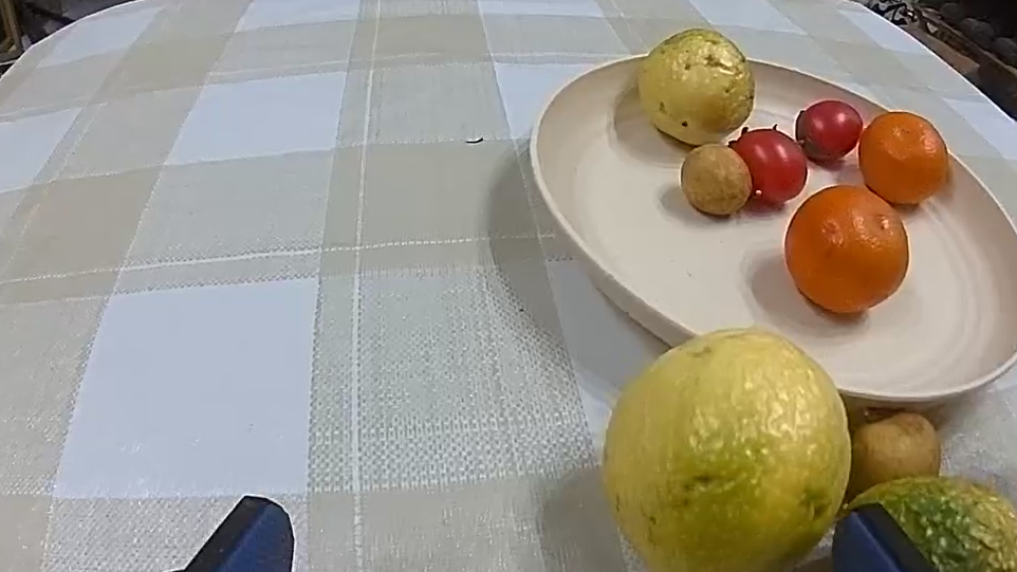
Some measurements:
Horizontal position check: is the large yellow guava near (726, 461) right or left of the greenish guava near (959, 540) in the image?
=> left
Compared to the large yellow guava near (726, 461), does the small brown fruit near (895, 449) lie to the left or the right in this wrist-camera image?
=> right
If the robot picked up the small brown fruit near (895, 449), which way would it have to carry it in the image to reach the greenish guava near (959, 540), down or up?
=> down
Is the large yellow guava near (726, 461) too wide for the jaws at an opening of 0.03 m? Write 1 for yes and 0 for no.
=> 1
